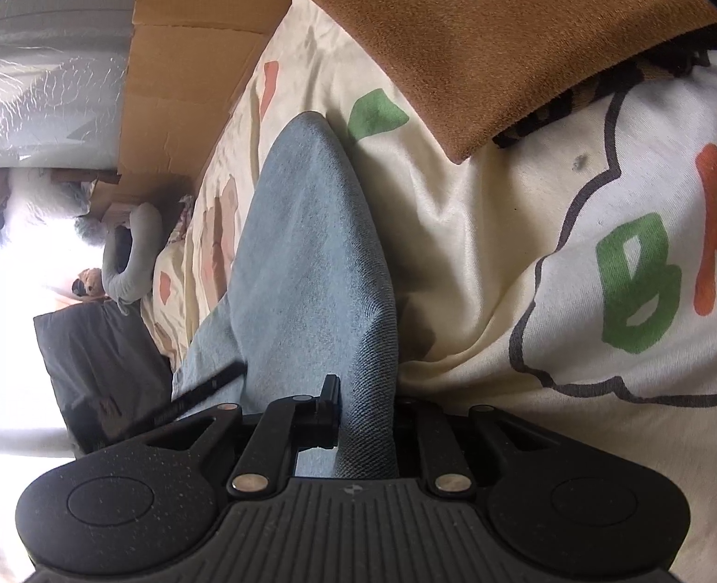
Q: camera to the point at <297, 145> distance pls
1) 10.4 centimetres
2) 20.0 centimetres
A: 2) 20.0 centimetres
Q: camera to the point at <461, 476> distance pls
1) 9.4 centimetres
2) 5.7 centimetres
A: 2) 5.7 centimetres
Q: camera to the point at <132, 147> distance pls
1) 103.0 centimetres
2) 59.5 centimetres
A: 2) 59.5 centimetres
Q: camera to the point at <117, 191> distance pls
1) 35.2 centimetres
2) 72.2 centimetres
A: 2) 72.2 centimetres
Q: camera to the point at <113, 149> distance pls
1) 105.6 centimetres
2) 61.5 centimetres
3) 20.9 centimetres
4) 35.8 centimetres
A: 2) 61.5 centimetres
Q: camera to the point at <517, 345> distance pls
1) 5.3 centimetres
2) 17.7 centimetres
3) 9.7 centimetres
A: 3) 9.7 centimetres
